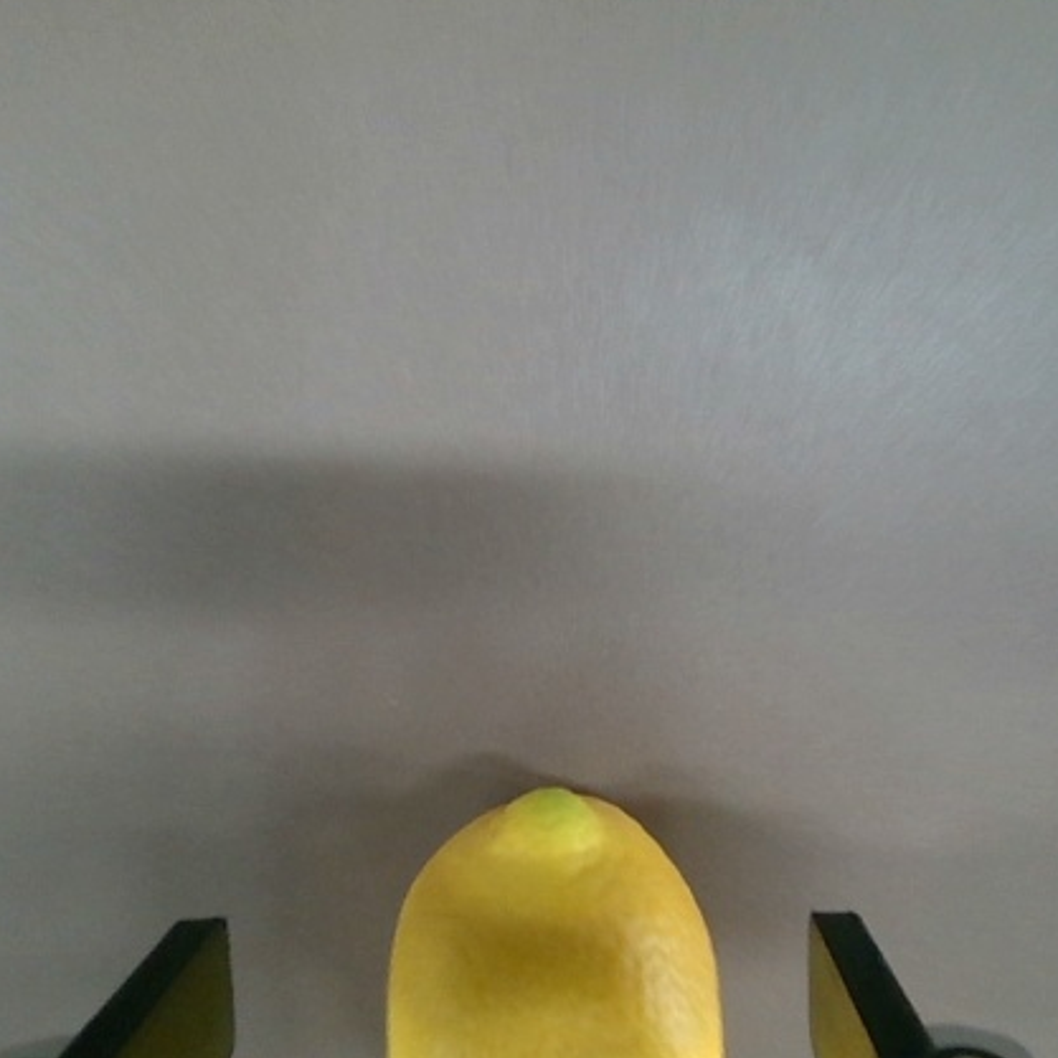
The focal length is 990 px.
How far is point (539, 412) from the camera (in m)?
0.195
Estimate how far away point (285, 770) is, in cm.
20.6
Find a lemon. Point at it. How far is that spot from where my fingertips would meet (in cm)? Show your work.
Where the fingertips would meet: at (520, 932), depth ≈ 16.4 cm
Lemon: at (556, 990), depth ≈ 15.6 cm
Ahead = object depth - fingertip depth = 15.6 - 16.4 = -0.8 cm
Right of the fingertips ≈ 0.6 cm
Down from the fingertips ≈ 0.6 cm
Distance = √(ahead² + right² + down²) = √((-0.8)² + 0.6² + 0.6²) = 1.2 cm
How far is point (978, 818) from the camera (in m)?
0.207
